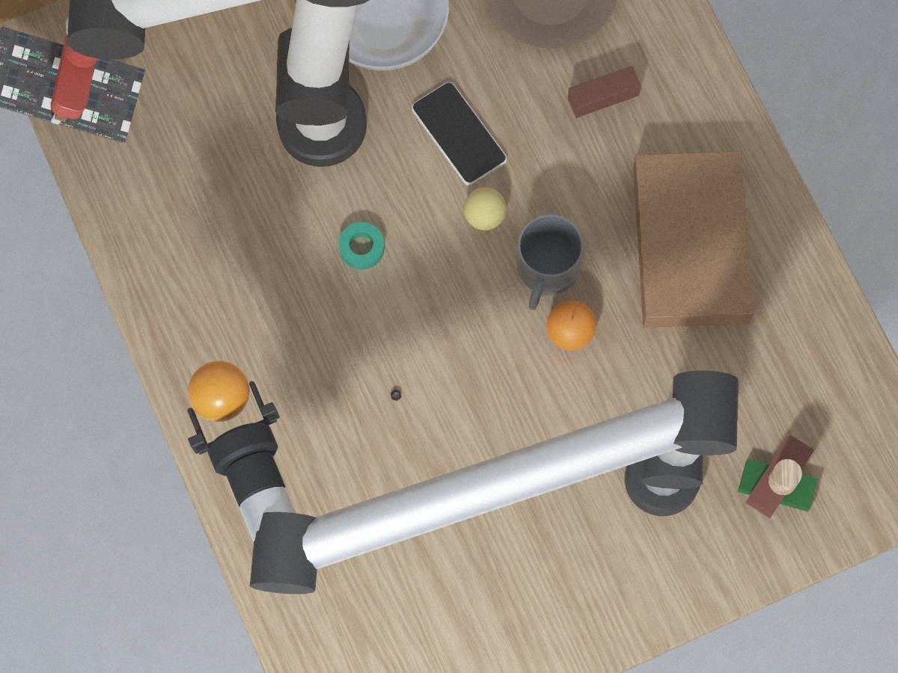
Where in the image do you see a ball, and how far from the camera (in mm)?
(485, 209), 2744 mm

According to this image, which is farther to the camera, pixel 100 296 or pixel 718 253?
pixel 100 296

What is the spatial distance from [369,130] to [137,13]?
479 millimetres

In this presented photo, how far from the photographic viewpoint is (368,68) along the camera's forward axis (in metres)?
2.804

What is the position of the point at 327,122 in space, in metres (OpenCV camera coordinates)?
(-0.156, -0.275, 2.694)

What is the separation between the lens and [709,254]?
2.730 m

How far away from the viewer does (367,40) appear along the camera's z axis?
112.98 inches

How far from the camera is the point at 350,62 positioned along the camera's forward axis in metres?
2.811

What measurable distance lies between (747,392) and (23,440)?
150.2 centimetres

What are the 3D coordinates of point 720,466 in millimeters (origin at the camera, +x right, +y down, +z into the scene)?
(348, 168, 2699)

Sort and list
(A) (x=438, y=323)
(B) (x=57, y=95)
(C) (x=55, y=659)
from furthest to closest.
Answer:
(C) (x=55, y=659) > (A) (x=438, y=323) > (B) (x=57, y=95)

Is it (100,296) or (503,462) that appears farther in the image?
(100,296)

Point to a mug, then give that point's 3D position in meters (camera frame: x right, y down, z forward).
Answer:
[549, 256], at (0.133, -0.106, 2.779)

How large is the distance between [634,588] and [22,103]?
99.2cm

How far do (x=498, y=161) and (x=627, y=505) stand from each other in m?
0.495

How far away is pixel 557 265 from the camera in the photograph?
2.775 meters

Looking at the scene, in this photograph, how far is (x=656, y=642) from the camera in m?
2.638

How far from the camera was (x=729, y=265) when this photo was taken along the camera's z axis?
2.726 m

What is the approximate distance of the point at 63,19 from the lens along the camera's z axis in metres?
2.890
